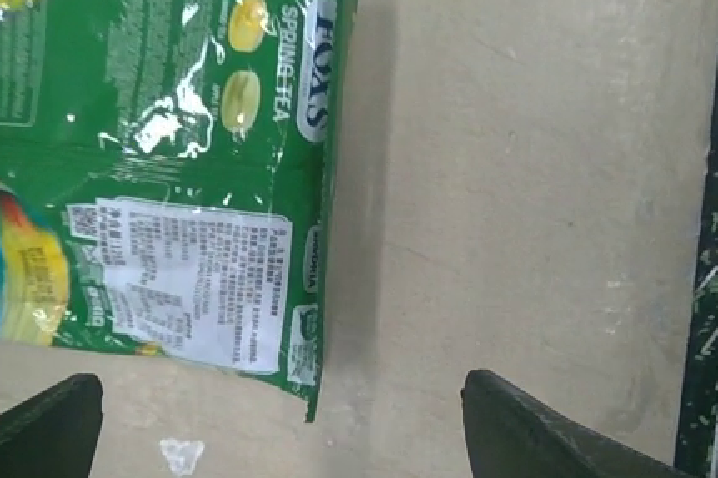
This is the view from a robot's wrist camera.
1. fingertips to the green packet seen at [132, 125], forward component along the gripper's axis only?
0.09 m
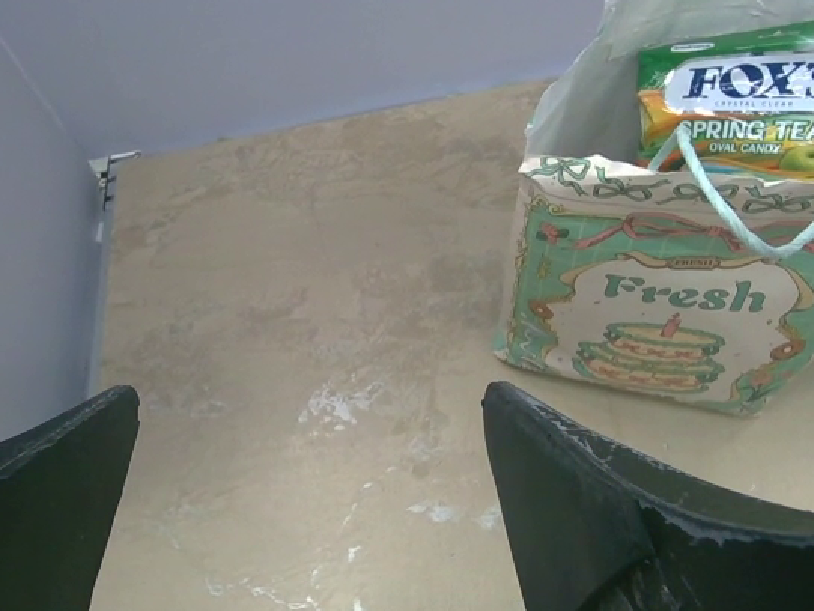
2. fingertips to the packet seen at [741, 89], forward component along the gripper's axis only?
0.24 m
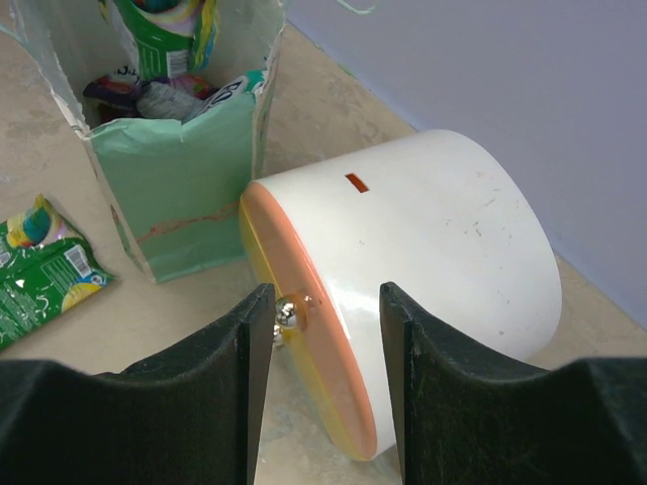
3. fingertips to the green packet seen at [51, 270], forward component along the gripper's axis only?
0.16 m
